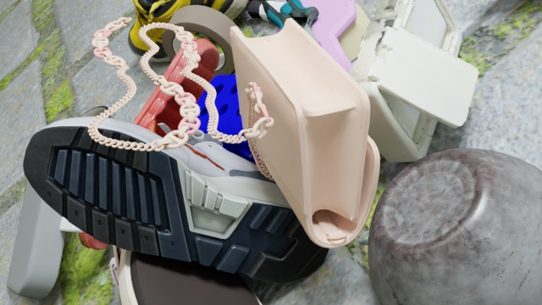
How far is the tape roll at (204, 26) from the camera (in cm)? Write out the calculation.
Edge pixels: (162, 39), (229, 39)
Real span across the view ≈ 8.0 cm
Span in pixels = 229 - 162 = 67 px
Focal length ≈ 780 px
Depth = focal length * real span / span in pixels = 780 * 8.0 / 67 = 93.1 cm
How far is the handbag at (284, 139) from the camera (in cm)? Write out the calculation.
Edge pixels: (94, 33), (378, 167)
Real span across the view ≈ 22.5 cm
Span in pixels = sqrt((378 - 94)^2 + (167 - 33)^2) = 314 px
Depth = focal length * real span / span in pixels = 780 * 22.5 / 314 = 55.9 cm
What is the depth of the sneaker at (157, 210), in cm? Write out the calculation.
Edge pixels: (24, 154), (328, 252)
Real span across the view ≈ 25.5 cm
Span in pixels = sqrt((328 - 24)^2 + (252 - 154)^2) = 319 px
Depth = focal length * real span / span in pixels = 780 * 25.5 / 319 = 62.4 cm
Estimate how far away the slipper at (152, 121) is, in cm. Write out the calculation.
Edge pixels: (210, 41), (81, 242)
Real span across the view ≈ 24.8 cm
Span in pixels = sqrt((210 - 81)^2 + (242 - 41)^2) = 239 px
Depth = focal length * real span / span in pixels = 780 * 24.8 / 239 = 80.9 cm
